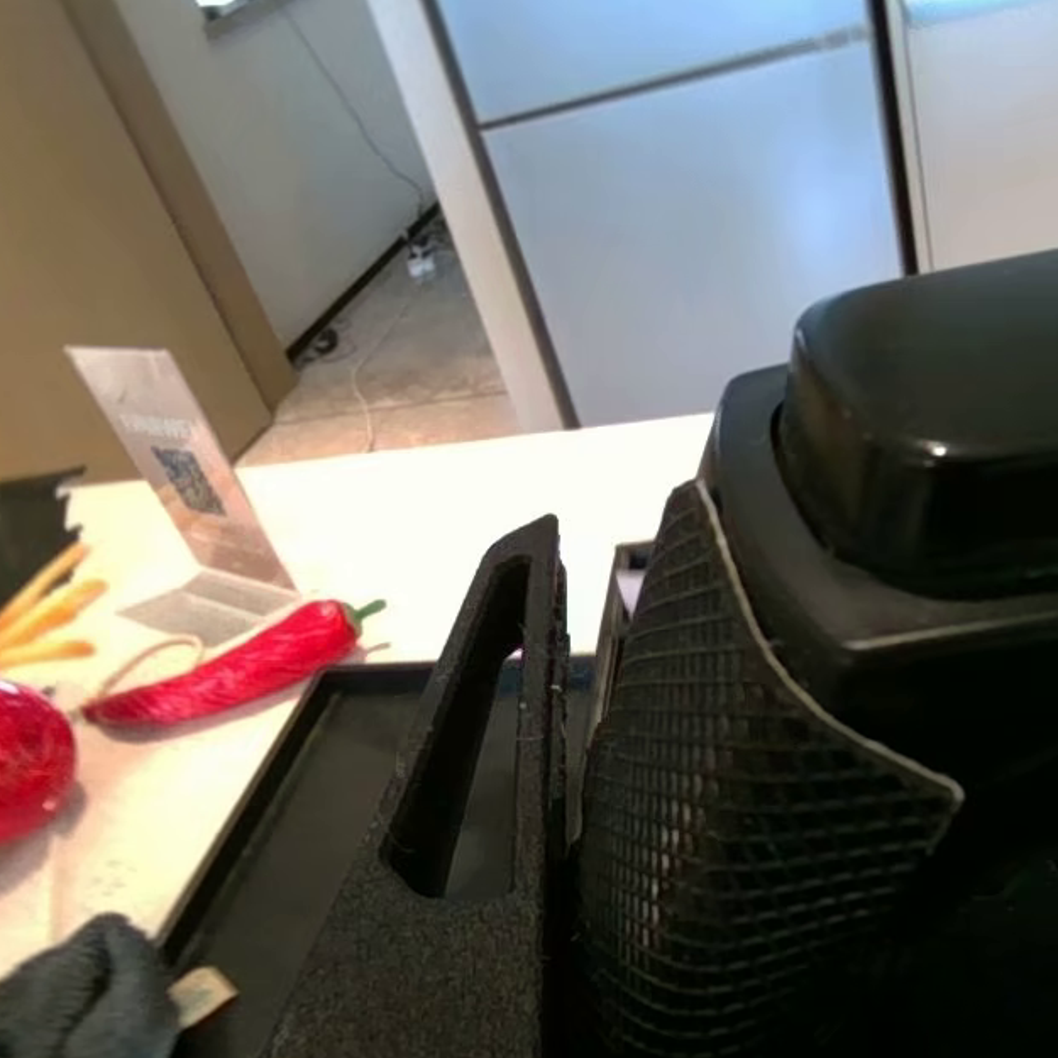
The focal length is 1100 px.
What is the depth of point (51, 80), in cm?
247.1
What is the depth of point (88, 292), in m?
2.569
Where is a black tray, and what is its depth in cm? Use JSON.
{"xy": [251, 913], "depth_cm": 43.9}
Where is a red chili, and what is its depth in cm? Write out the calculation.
Pixel: (310, 639)
Endpoints: (119, 727), (385, 605)
Apparent size = √((385 - 119)² + (727 - 605)²) = 293 px
Physical size ≈ 15.3 cm
Depth = focal length · physical size / apparent size = 1100 · 15.3 / 293 = 57.4 cm
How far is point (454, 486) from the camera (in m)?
0.683
